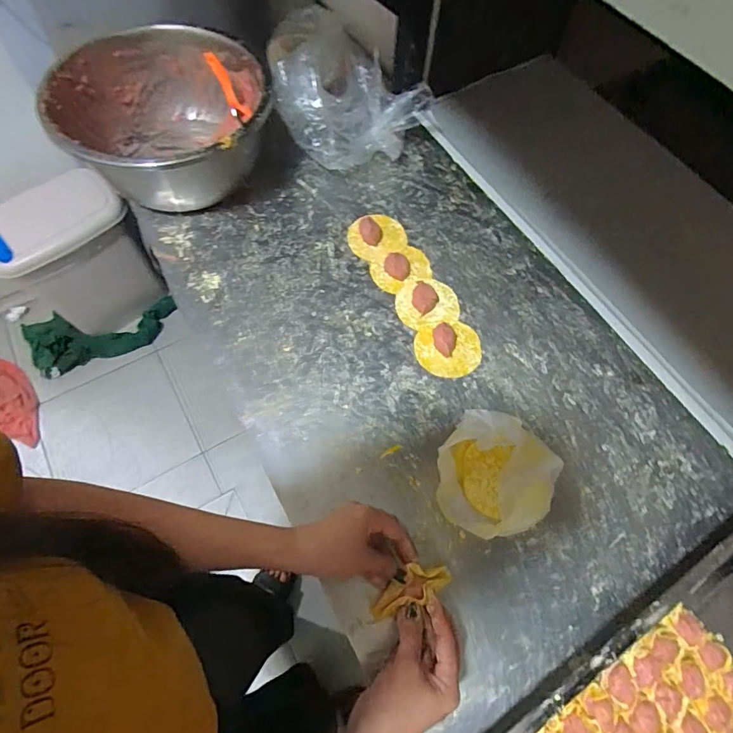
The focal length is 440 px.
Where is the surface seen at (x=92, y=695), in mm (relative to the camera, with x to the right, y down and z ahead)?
(-114, 137, 183)

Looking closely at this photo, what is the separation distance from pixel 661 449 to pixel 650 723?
27.1 centimetres

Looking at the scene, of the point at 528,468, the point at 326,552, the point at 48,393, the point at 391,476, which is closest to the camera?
the point at 326,552

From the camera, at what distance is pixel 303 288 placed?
0.61 meters

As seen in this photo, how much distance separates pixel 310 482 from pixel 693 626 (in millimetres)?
398

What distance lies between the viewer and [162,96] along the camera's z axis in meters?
0.68

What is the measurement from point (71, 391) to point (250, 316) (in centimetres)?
112.1

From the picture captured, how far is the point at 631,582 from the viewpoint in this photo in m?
0.46

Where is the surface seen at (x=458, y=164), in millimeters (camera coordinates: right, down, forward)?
(149, -325, 709)

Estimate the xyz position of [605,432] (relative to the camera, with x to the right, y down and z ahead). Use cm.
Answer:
(28.8, 8.0, 52.9)

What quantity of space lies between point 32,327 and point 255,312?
1.22 m

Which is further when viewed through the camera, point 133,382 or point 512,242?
point 133,382

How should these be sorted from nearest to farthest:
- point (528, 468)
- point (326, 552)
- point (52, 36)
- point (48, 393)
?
point (326, 552) < point (528, 468) < point (52, 36) < point (48, 393)

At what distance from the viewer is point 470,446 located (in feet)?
1.47

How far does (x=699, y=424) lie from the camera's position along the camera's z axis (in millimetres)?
535

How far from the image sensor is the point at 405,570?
16.61 inches

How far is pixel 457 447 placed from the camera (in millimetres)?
448

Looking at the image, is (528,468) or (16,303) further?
(16,303)

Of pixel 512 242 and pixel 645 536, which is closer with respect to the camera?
pixel 645 536

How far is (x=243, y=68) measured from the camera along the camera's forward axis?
2.124ft

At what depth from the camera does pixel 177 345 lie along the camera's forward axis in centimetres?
142.5

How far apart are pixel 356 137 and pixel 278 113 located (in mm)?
117

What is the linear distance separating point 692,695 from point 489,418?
29.8 cm
